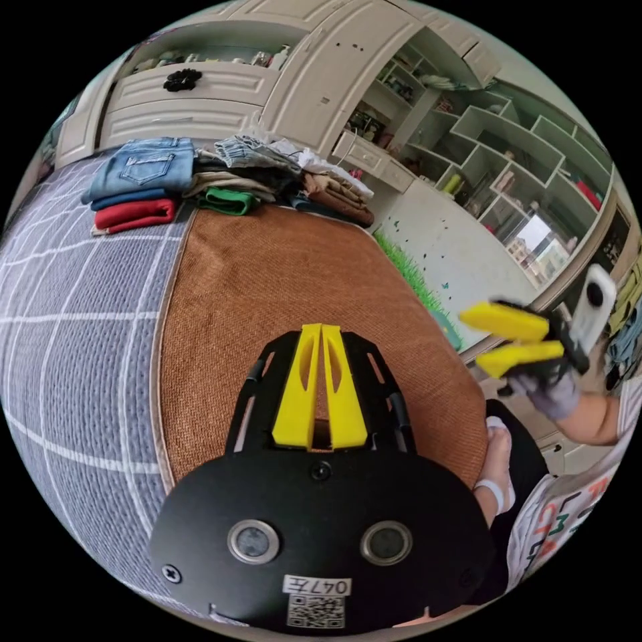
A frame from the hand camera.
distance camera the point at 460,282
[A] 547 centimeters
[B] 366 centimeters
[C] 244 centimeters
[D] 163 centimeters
[D]

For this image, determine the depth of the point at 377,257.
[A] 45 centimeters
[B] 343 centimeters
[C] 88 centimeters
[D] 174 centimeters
[C]

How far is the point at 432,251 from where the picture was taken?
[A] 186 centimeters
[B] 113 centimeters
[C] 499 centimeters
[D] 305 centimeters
[A]

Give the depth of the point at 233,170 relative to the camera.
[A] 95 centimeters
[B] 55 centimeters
[B]

